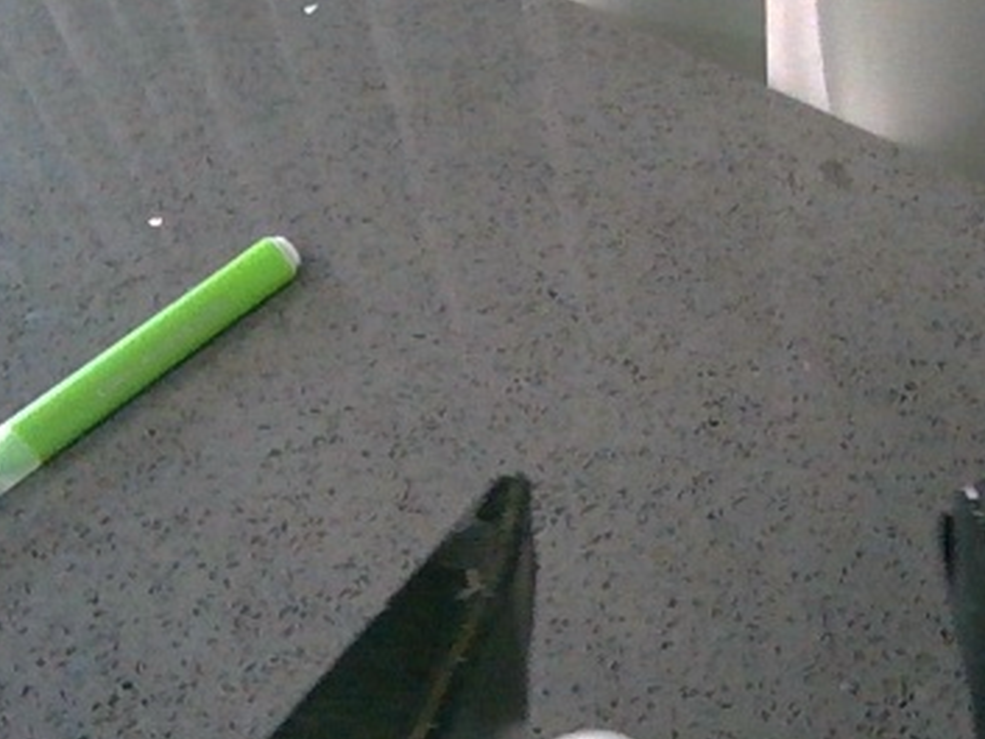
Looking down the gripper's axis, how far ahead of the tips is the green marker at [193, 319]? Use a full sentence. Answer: Along the tool axis, the green marker sits beyond the tool tip by 215 mm.
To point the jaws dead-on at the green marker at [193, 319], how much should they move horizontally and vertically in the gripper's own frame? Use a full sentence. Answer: The in-plane displacement from the gripper axis to the green marker at [193, 319] amounts to 146 mm left and 119 mm down.
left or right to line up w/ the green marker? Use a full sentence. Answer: To grasp the green marker, the jaws have to slide left.
